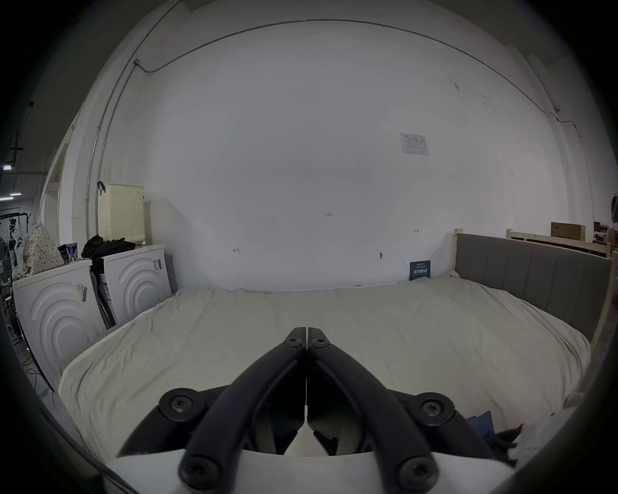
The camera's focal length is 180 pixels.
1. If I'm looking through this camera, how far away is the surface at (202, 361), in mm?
441mm
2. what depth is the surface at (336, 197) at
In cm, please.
113.2cm
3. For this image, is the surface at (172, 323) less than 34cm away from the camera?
no
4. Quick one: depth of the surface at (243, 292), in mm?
1076mm
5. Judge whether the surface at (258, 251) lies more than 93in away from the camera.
no
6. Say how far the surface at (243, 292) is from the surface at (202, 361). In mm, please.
645mm
